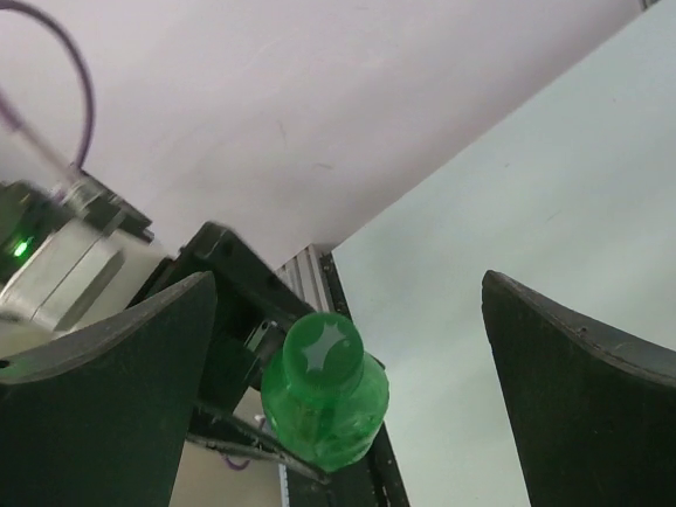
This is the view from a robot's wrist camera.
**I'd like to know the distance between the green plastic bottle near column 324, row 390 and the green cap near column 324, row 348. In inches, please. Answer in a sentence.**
The Euclidean distance from the green plastic bottle near column 324, row 390 to the green cap near column 324, row 348 measures 0.7 inches.

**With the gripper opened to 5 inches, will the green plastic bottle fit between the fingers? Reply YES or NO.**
YES

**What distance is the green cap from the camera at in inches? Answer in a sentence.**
The green cap lies at roughly 6.8 inches from the camera.

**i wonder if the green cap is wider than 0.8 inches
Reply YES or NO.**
YES

